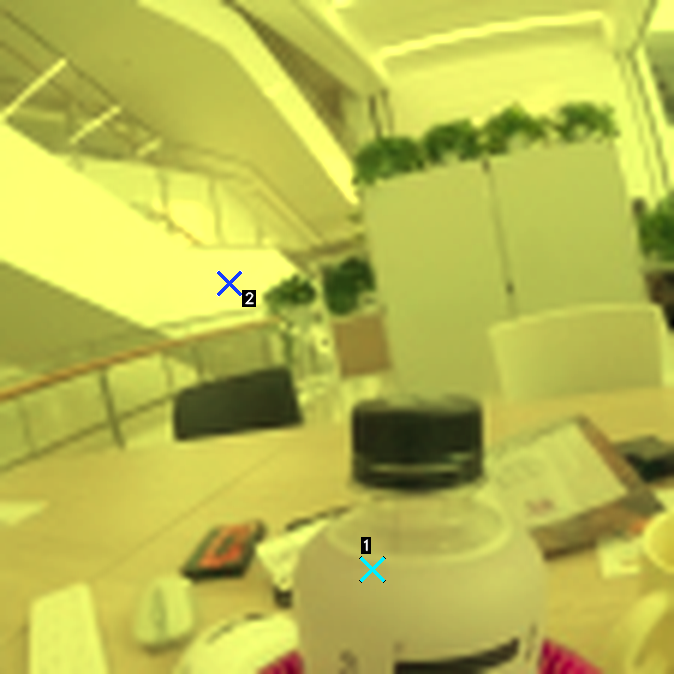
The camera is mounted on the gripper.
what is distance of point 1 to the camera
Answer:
86 millimetres
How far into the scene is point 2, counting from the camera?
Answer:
5001 millimetres
